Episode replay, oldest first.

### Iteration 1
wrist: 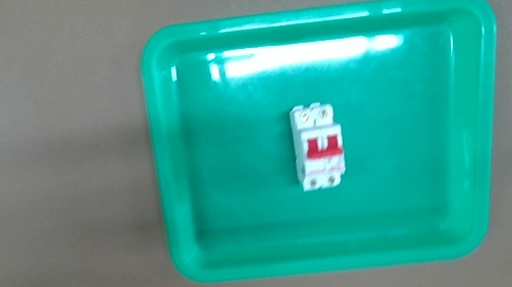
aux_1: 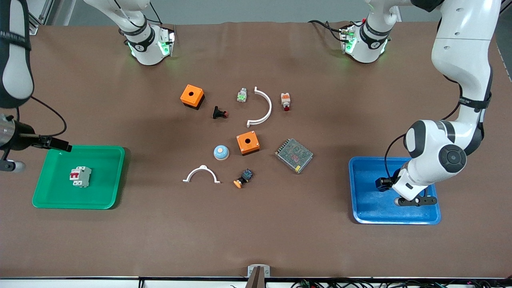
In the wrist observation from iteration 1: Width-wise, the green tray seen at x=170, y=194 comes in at 0.34 meters.

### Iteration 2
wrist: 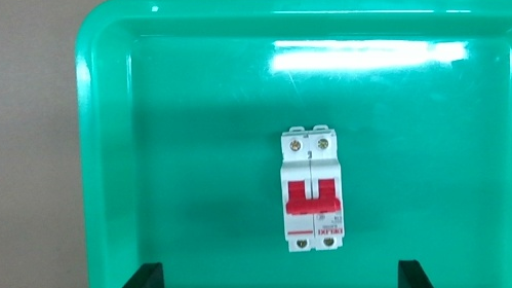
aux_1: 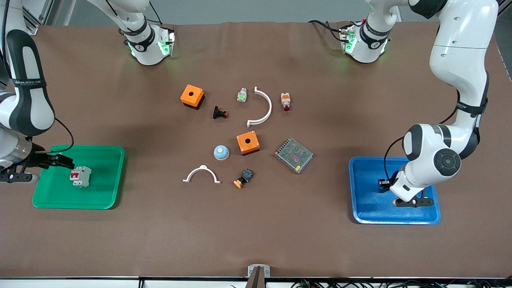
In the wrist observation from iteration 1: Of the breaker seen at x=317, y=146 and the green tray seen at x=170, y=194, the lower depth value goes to the breaker.
